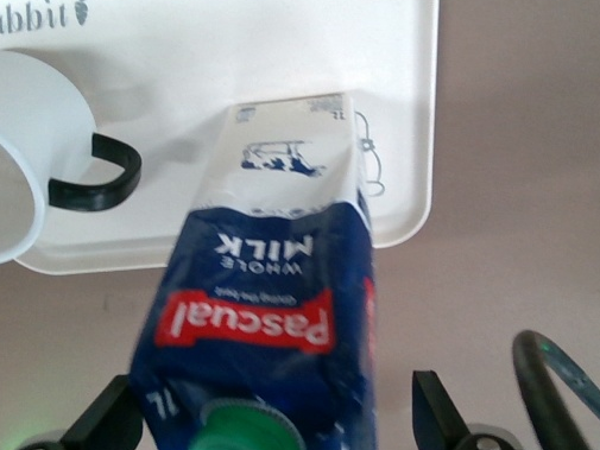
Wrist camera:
What lateral offset do the fingertips have to make up to be aligned with the tray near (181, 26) in mm?
Answer:
left by 58
How far forward, along the gripper's axis, is the tray from the tips of the jaws in mm? Number only.
Answer:
107
Tell me how the hand must move, in its own frame, to be at the white cup. [mm]
Answer:
left by 119, up by 87, forward by 50
Using the camera on my hand, how far up or down is the tray from where I point in mm?
Answer:
up by 151
